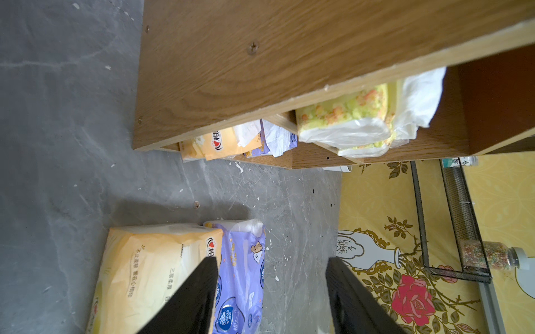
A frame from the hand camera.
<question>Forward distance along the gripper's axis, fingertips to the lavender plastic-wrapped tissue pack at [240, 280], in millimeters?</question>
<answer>~85 millimeters</answer>
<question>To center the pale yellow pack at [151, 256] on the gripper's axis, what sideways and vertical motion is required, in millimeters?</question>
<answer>Left by 100 millimeters, down by 50 millimeters</answer>
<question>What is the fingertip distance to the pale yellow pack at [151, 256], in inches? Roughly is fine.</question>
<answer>~5 inches</answer>
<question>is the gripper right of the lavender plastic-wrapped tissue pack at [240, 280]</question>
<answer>Yes</answer>
